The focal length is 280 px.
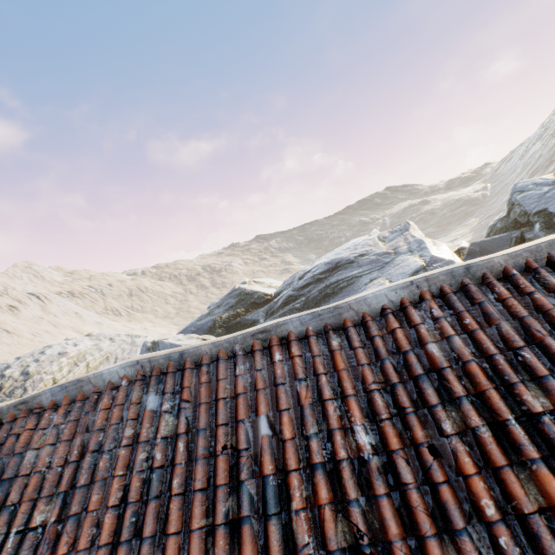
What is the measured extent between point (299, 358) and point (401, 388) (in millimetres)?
869

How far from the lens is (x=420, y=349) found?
7.61ft

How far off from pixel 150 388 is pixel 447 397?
2.64 meters

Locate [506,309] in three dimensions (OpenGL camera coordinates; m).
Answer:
(1.90, -0.26, -2.30)

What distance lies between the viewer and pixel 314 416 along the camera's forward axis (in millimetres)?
2213

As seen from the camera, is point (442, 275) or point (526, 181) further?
point (526, 181)

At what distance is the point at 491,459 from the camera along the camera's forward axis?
1727mm

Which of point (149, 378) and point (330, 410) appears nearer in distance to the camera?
point (330, 410)

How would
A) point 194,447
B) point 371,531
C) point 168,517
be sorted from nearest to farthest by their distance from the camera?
point 371,531 < point 168,517 < point 194,447

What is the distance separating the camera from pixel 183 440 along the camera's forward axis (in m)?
2.37

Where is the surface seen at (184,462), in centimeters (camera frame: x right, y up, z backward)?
(-76, -151, -227)

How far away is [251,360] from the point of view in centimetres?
274

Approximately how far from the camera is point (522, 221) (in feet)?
49.2

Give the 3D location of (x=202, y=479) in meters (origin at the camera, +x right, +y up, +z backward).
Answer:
(-0.58, -1.56, -2.14)

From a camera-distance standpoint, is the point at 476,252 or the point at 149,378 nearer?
the point at 149,378

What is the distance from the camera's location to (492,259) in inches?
99.7

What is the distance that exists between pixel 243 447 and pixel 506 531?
167 centimetres

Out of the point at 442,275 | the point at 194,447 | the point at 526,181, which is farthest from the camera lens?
the point at 526,181

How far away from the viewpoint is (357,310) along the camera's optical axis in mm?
2680

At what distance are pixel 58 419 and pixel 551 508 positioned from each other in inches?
160

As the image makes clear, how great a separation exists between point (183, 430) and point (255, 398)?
683 mm

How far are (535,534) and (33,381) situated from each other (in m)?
29.7

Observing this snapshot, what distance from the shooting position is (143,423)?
2.56 m
